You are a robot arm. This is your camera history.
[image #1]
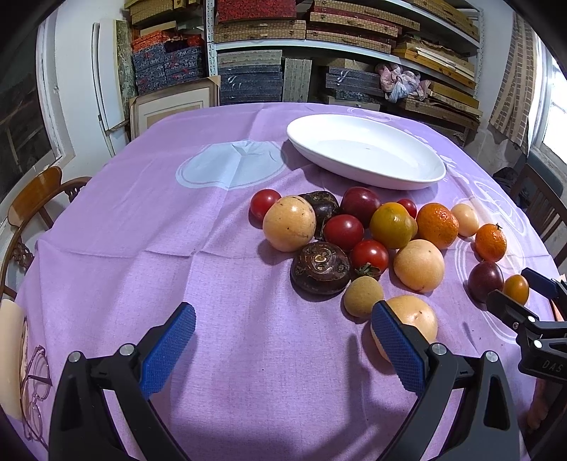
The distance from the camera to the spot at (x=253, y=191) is ten inches.
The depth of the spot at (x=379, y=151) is thirteen inches.
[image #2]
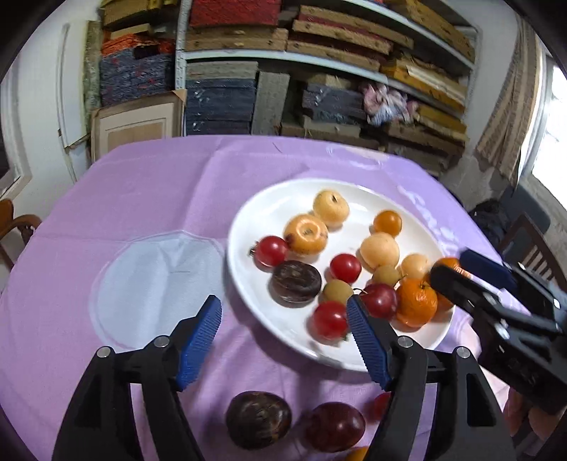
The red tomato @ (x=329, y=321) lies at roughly six inches from the camera.
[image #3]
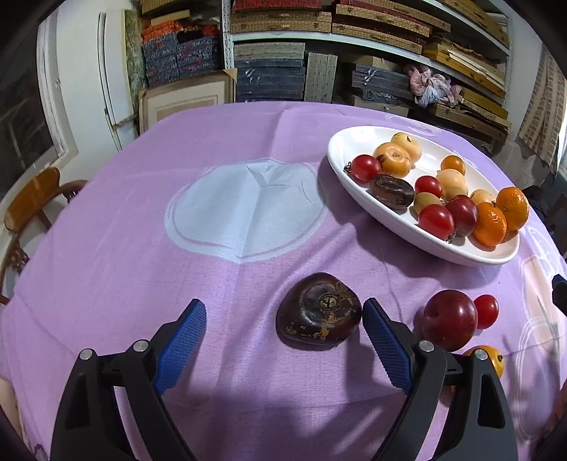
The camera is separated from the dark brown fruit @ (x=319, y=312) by four inches.
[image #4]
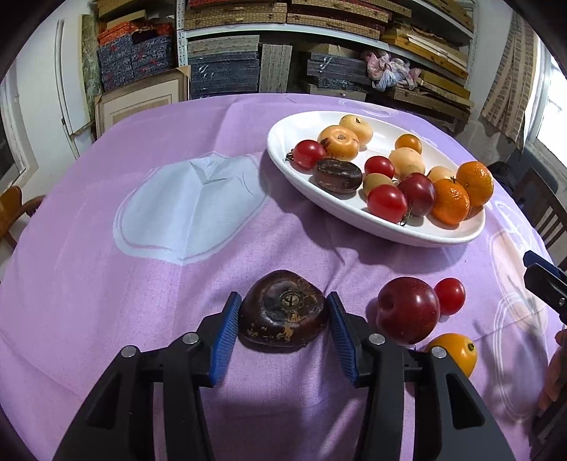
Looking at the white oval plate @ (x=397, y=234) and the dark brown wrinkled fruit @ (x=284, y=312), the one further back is the white oval plate.
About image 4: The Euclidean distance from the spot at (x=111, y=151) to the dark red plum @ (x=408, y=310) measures eighteen inches.
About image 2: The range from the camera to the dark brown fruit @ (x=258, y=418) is four inches.
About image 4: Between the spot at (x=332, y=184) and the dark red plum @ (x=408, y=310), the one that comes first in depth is the dark red plum @ (x=408, y=310).
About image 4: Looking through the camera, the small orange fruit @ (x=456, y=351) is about three inches away.
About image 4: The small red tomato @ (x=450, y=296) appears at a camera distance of five inches.
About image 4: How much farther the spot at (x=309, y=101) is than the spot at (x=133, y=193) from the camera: ten inches.
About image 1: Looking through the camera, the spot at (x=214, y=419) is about four inches away.
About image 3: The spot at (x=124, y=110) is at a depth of thirty-five inches.
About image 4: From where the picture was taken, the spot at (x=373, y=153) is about ten inches away.
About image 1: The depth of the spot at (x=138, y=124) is forty-two inches.
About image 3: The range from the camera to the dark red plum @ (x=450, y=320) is four inches.
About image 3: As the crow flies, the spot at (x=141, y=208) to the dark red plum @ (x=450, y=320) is eleven inches.
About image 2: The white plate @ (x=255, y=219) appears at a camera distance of nine inches.
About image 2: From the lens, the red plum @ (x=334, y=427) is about four inches away.
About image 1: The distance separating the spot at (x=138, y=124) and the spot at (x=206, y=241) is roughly fifty-eight inches.
